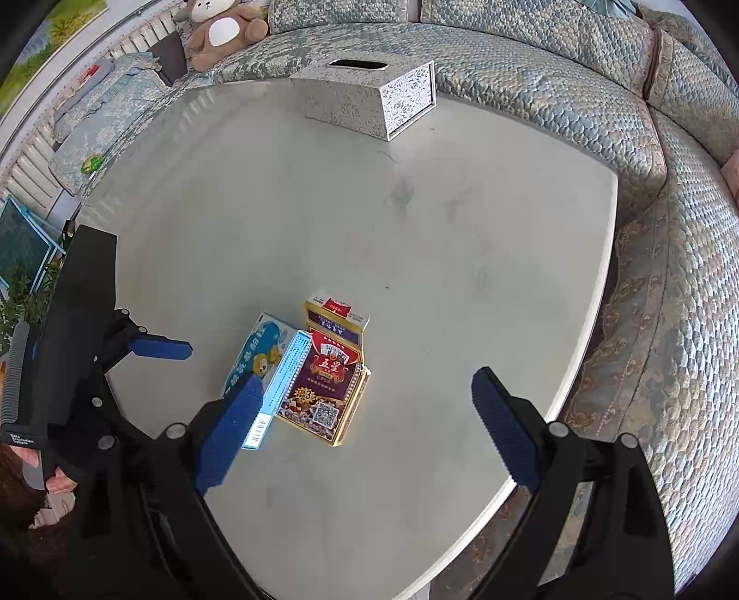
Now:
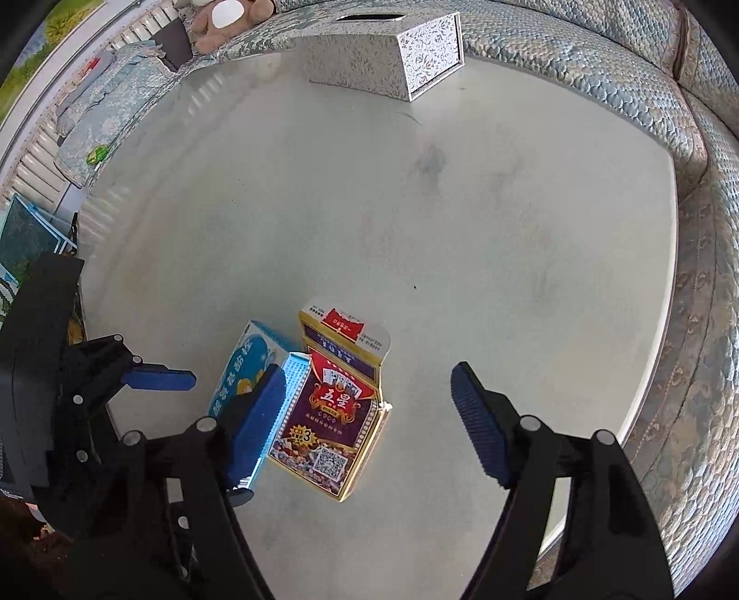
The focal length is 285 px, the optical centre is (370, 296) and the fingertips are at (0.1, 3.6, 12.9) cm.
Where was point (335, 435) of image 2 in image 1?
[329, 392]
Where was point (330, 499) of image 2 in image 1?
[326, 444]
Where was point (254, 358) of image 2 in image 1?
[268, 338]
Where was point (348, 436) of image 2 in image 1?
[339, 392]
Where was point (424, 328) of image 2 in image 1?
[395, 316]
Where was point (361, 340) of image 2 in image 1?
[349, 316]
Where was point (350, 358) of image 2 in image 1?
[342, 330]
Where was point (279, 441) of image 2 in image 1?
[286, 402]
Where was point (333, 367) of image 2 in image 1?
[328, 341]
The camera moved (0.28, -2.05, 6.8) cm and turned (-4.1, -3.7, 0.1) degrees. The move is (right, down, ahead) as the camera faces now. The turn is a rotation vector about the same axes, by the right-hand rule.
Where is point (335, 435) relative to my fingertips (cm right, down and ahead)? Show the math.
Same point in image 1: (329, 392)
Lens distortion: too large to triangulate
Estimated depth ≈ 14.9 cm
Right of the camera ≈ -2.0 cm
Down from the camera ≈ 8.0 cm
Offset = (right, down, depth) − fingertips = (-2.0, 8.0, 14.9) − (0.1, 3.6, 12.9) = (-2.1, 4.4, 2.0) cm
Between the fingers? no
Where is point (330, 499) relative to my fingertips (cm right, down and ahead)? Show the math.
Same point in image 1: (326, 444)
Lens distortion: too large to triangulate
Estimated depth ≈ 15.4 cm
Right of the camera ≈ -2.6 cm
Down from the camera ≈ 13.6 cm
Offset = (right, down, depth) − fingertips = (-2.6, 13.6, 15.4) − (0.1, 3.6, 12.9) = (-2.7, 10.0, 2.5) cm
Between the fingers? no
